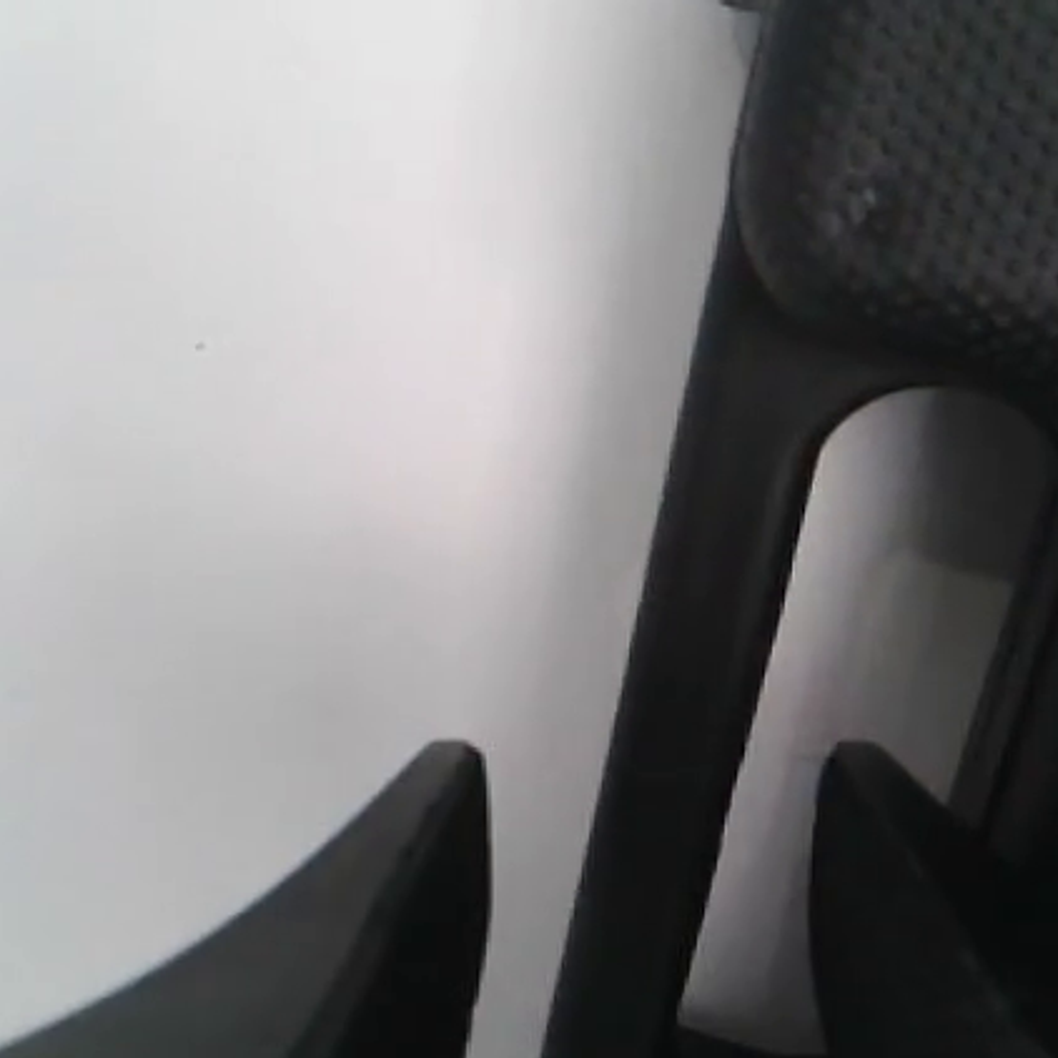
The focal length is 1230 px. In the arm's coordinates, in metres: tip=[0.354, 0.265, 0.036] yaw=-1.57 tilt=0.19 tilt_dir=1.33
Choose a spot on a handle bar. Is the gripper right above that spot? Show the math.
Handle bar: at (688, 630)
Spot straight below the gripper: (668, 833)
Error right in the image ≈ 0.001 m
Error up in the image ≈ 0.023 m
Image right, in the arm's axes = (cos(yaw), sin(yaw)) = (cos(-1.57), sin(-1.57)) = (0.001, -1.000)
Image up, in the arm's axes = (-sin(yaw), cos(yaw)) = (1.000, 0.001)
Move = error right × image right + error up × image up = 0.001 × (0.001, -1.000) + 0.023 × (1.000, 0.001) = (0.023, -0.001) m
Target = tip + move = (0.354, 0.265) + (0.023, -0.001) = (0.377, 0.264) m
Length of the move = √(0.023² + (-0.001)²) = 0.023 m
Lined up (within 0.02 m)? 0.023 ≥ 0.02, so no
